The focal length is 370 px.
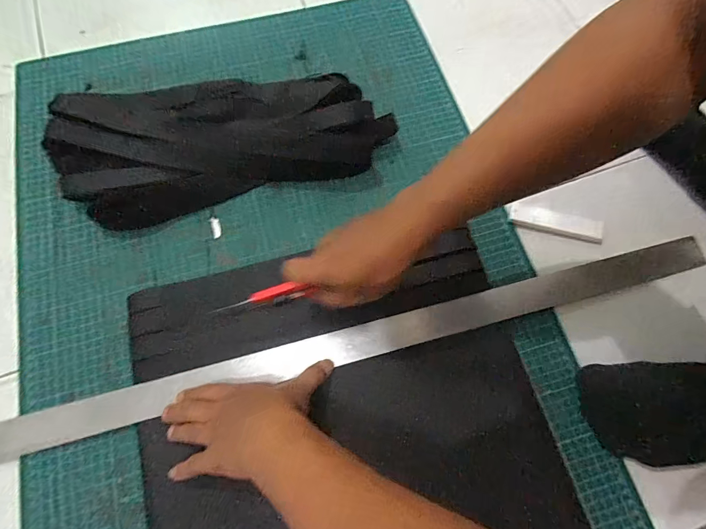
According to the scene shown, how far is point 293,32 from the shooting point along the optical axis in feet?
1.817

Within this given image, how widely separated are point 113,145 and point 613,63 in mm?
516

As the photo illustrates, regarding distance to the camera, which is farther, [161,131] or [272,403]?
[161,131]

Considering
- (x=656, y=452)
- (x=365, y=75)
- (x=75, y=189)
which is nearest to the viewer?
(x=656, y=452)

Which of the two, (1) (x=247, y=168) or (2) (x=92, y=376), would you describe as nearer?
(2) (x=92, y=376)

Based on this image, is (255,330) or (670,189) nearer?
(255,330)

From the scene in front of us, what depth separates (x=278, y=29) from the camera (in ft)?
1.839

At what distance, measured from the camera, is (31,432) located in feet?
1.261

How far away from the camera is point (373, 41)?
556 mm

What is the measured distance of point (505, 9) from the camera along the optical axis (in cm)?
60.4

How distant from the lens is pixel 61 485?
0.376 meters

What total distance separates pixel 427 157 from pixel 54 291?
1.619ft

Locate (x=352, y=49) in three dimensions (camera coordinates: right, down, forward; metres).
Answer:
(-0.001, -0.315, 0.543)

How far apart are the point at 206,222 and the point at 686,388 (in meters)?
0.580

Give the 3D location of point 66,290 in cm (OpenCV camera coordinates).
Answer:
(-33.7, 3.1, 43.7)

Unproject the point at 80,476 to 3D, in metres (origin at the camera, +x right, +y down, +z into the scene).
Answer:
(-0.279, 0.218, 0.380)

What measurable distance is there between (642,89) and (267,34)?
1.651 feet

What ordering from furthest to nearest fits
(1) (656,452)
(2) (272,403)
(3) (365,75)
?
(3) (365,75)
(1) (656,452)
(2) (272,403)

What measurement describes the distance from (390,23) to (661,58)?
445mm

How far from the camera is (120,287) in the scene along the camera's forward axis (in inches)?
17.23

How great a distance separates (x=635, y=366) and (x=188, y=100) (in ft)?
2.051

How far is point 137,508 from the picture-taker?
37.0cm

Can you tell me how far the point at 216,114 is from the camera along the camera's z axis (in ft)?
1.559
